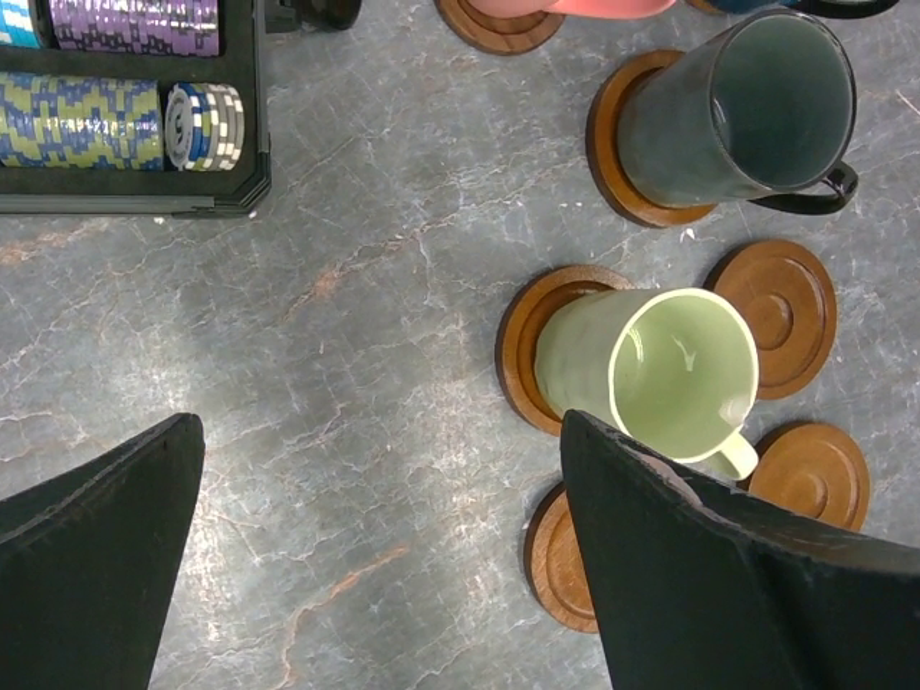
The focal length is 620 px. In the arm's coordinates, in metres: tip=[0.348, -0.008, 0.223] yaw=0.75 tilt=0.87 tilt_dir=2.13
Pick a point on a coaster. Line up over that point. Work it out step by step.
Coaster: pixel (557, 288)
Spot straight below the gripper: (302, 366)
Error right in the picture: about 0.153 m
Error up in the picture: about 0.046 m
Picture right, in the arm's axes = (cos(yaw), sin(yaw)) = (cos(0.75), sin(0.75)) = (0.732, 0.682)
Picture up, in the arm's axes = (-sin(yaw), cos(yaw)) = (-0.682, 0.732)
Move = error right * picture right + error up * picture up = 0.153 * (0.732, 0.682) + 0.046 * (-0.682, 0.732) = (0.081, 0.138) m
New position = tip + move = (0.348, -0.008) + (0.081, 0.138) = (0.429, 0.130) m
Distance to move = sqrt(0.081^2 + 0.138^2) = 0.160 m
Already lined up (within 0.02 m)? 0.160 >= 0.02, so no
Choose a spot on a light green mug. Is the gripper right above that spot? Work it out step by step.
Light green mug: pixel (644, 362)
Spot straight below the gripper: (302, 366)
Error right in the picture: about 0.207 m
Error up in the picture: about -0.001 m
Picture right, in the arm's axes = (cos(yaw), sin(yaw)) = (cos(0.75), sin(0.75)) = (0.732, 0.682)
Picture up, in the arm's axes = (-sin(yaw), cos(yaw)) = (-0.682, 0.732)
Move = error right * picture right + error up * picture up = 0.207 * (0.732, 0.682) + (-0.001) * (-0.682, 0.732) = (0.152, 0.140) m
New position = tip + move = (0.348, -0.008) + (0.152, 0.140) = (0.500, 0.132) m
Distance to move = sqrt(0.152^2 + 0.140^2) = 0.207 m
Lined up (within 0.02 m)? 0.207 >= 0.02, so no
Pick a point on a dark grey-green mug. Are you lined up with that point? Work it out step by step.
Dark grey-green mug: pixel (738, 121)
Spot straight below the gripper: (302, 366)
Error right in the picture: about 0.266 m
Error up in the picture: about 0.147 m
Picture right, in the arm's axes = (cos(yaw), sin(yaw)) = (cos(0.75), sin(0.75)) = (0.732, 0.682)
Picture up, in the arm's axes = (-sin(yaw), cos(yaw)) = (-0.682, 0.732)
Move = error right * picture right + error up * picture up = 0.266 * (0.732, 0.682) + 0.147 * (-0.682, 0.732) = (0.094, 0.289) m
New position = tip + move = (0.348, -0.008) + (0.094, 0.289) = (0.442, 0.281) m
Distance to move = sqrt(0.094^2 + 0.289^2) = 0.304 m
Lined up (within 0.02 m)? 0.304 >= 0.02, so no
